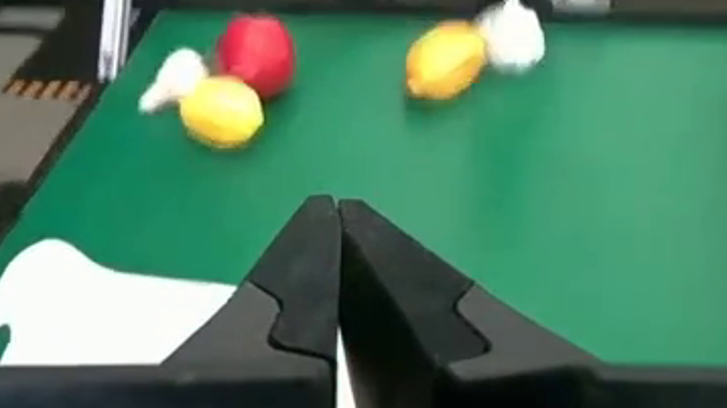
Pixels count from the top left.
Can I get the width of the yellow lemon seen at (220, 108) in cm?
approx. 5.7 cm

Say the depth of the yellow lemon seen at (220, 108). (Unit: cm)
approx. 50.8 cm

